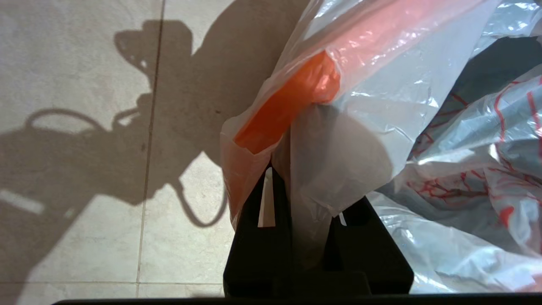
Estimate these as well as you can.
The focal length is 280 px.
In this picture, how far from the camera is point <68, 236>? approximately 339 mm
Estimate depth: point <43, 241>. approximately 334 mm
Estimate the distance between the camera and point <102, 178>. approximately 333 mm
At what distance from the camera does point <199, 159> appear? approximately 358 mm
Estimate depth: point <62, 184>. approximately 324 mm
Give me the range from the camera to point <169, 266>. approximately 380 mm
From this vantage point, how far off is point <205, 79>? approximately 340 mm
